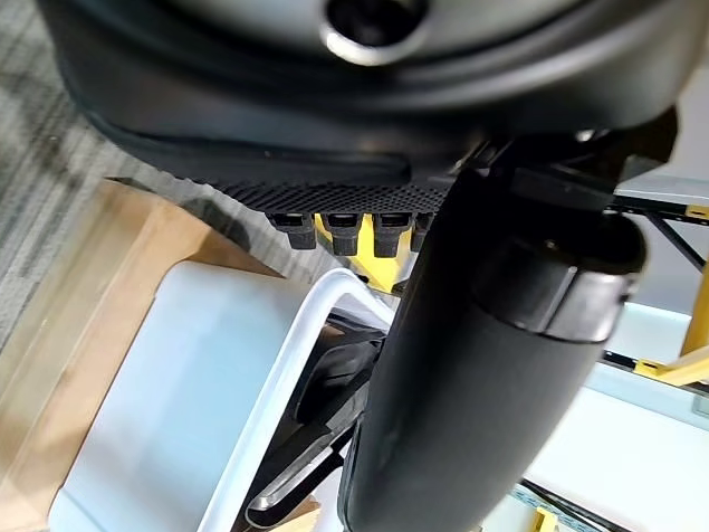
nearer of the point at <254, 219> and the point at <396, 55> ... The point at <396, 55>.
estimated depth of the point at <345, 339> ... 537 mm.
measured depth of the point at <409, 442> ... 76 mm.
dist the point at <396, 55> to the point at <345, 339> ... 515 mm.
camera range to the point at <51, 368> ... 470 mm.
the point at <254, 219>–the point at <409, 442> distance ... 850 mm.
